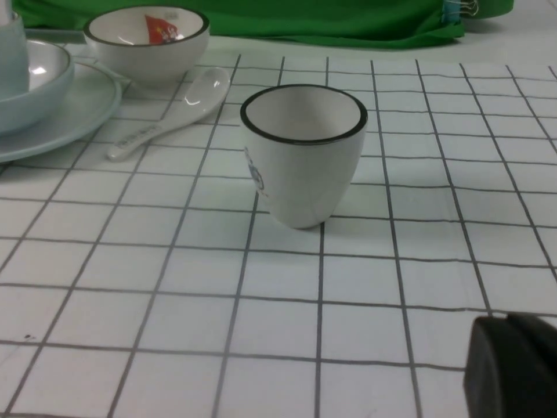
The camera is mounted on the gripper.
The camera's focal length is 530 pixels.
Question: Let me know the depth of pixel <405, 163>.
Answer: 40.8cm.

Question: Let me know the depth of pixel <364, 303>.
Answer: 29.3cm.

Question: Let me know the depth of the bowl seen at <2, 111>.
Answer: 38.9cm.

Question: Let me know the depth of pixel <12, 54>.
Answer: 39.9cm.

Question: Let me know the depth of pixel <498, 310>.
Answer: 28.7cm.

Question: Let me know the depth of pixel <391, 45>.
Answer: 60.0cm.

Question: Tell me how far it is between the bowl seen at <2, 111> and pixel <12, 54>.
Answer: 4.4cm.

